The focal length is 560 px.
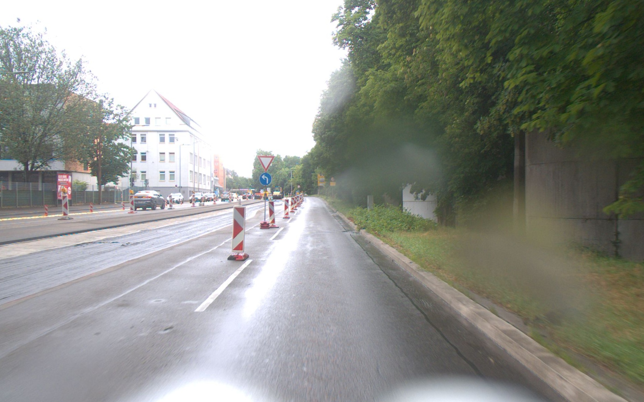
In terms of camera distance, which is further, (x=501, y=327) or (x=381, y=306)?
(x=381, y=306)

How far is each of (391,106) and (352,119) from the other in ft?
54.0

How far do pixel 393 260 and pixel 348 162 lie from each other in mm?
38487

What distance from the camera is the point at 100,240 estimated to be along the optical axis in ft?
61.1

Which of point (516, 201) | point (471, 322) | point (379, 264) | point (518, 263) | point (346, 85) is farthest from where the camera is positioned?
point (346, 85)

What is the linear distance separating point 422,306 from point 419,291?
1.31m

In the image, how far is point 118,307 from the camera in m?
7.60

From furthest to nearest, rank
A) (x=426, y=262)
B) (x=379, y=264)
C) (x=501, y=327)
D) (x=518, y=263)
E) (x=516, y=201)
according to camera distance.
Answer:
(x=516, y=201) > (x=379, y=264) > (x=426, y=262) > (x=518, y=263) > (x=501, y=327)

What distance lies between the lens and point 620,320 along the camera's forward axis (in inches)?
237

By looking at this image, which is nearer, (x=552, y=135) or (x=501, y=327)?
(x=501, y=327)

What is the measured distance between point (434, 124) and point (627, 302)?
46.5ft

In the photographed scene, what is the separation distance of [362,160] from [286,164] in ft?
48.5

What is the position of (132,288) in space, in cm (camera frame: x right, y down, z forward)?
(-304, 135, 905)

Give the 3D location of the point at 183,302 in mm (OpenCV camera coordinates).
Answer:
(-1982, 1378, 8018)

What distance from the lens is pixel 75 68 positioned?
169 feet

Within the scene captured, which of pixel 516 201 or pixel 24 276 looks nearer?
pixel 24 276

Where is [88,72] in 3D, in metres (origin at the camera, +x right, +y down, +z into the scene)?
(-22.73, -11.97, 54.70)

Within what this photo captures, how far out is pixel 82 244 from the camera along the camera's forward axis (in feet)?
55.6

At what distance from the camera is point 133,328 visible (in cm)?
642

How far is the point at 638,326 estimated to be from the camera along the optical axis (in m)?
5.85

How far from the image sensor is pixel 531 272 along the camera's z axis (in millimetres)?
8900

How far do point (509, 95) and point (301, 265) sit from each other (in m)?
6.56

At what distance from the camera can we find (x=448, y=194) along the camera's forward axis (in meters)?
25.5
